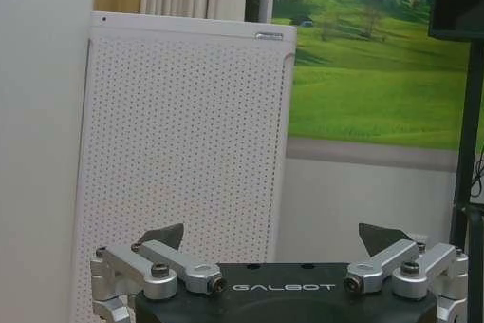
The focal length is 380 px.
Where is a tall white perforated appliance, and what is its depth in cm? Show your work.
Pixel: (187, 96)
Edges: (78, 188), (279, 205)
Span in the image = √((279 − 78)² + (205 − 188)²) = 202 px
True span ≈ 54.9 cm
Distance = focal length × true span ÷ span in the image = 380 × 54.9 ÷ 202 = 103.3 cm
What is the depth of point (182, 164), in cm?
98.6
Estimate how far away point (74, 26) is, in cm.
103.2
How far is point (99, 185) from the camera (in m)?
1.01
